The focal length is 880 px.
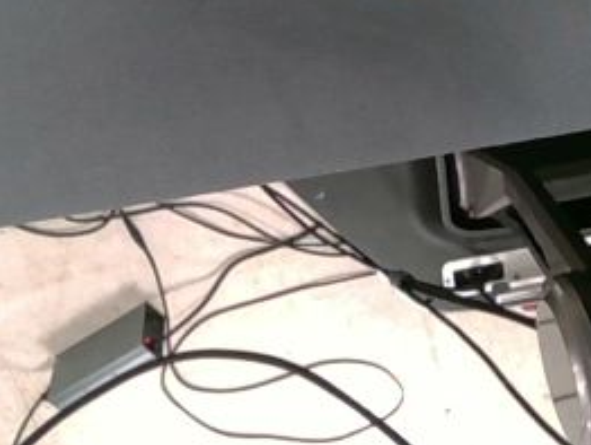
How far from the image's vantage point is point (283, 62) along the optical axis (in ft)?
0.804

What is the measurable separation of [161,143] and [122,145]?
11mm

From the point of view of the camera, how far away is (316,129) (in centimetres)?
26.0

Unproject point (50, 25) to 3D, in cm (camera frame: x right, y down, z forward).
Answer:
(-6.6, -5.3, 23.3)

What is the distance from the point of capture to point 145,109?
0.823 ft

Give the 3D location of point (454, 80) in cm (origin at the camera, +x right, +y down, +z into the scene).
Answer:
(4.6, -4.1, 25.3)

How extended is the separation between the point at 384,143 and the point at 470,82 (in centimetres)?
3.1

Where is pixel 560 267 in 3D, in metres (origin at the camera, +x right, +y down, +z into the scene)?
(0.185, 0.031, 0.620)

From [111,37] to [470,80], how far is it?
0.336 ft

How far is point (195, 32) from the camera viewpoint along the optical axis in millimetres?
237

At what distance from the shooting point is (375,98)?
0.255m

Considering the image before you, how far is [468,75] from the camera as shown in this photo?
9.94 inches

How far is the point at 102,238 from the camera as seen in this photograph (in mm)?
1061

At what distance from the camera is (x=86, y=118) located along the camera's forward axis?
25.1 centimetres

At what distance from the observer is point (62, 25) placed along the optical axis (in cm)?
23.3
